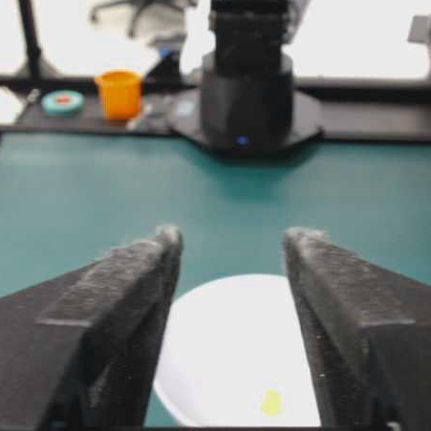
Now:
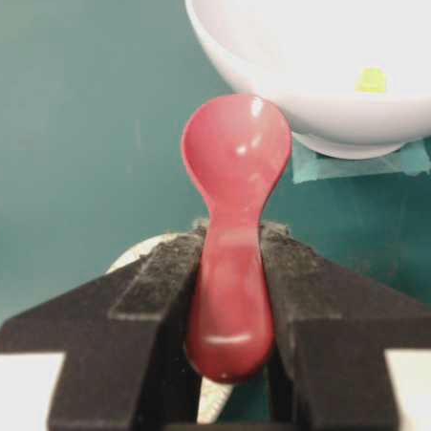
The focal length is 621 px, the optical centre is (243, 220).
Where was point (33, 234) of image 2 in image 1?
out of view
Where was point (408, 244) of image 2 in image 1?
out of view
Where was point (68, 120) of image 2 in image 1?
hidden
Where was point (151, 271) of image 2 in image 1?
on the gripper
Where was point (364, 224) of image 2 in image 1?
out of view
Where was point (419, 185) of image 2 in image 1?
out of view
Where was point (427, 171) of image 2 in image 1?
out of view
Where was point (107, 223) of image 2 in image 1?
out of view
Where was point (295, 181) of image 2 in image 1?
out of view
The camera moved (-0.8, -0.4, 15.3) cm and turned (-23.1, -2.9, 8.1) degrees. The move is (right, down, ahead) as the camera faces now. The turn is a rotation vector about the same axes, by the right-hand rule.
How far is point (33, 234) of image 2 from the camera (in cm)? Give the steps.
Same point in image 1: out of view, so can't triangulate
Depth ≈ 30.1 cm
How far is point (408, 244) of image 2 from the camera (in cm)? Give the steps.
Same point in image 1: out of view, so can't triangulate
Depth ≈ 27.5 cm
